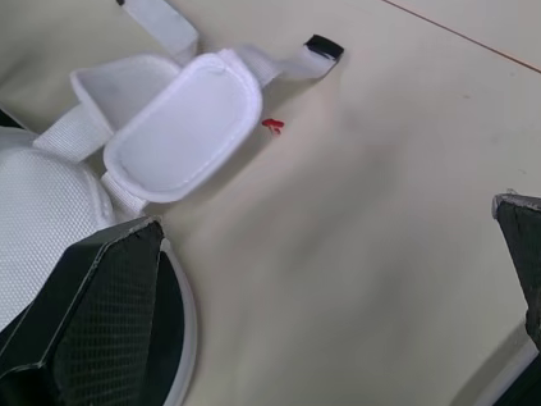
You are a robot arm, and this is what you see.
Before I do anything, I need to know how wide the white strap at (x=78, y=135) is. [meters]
The white strap at (x=78, y=135): about 0.023 meters.

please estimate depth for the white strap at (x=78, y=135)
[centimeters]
21.9 centimeters, roughly.

